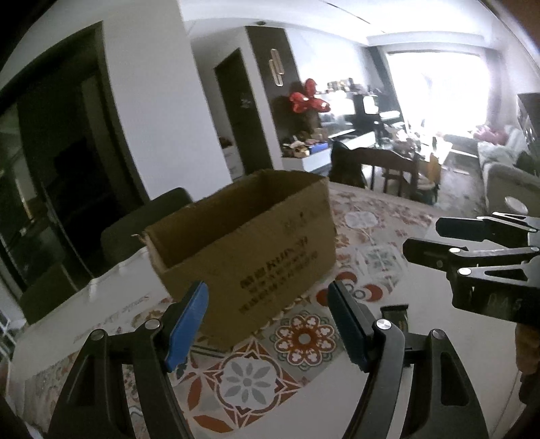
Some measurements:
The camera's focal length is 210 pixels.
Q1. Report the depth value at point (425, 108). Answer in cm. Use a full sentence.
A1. The camera sees point (425, 108) at a depth of 262.9 cm.

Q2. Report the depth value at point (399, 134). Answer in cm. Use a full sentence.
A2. The camera sees point (399, 134) at a depth of 179.6 cm.

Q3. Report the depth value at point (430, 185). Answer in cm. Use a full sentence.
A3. The camera sees point (430, 185) at a depth of 132.3 cm.

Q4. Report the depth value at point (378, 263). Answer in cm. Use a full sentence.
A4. The camera sees point (378, 263) at a depth of 29.9 cm.

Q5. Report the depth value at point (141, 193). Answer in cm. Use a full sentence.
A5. The camera sees point (141, 193) at a depth of 113.3 cm.

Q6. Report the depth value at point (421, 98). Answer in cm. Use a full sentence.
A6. The camera sees point (421, 98) at a depth of 256.1 cm.

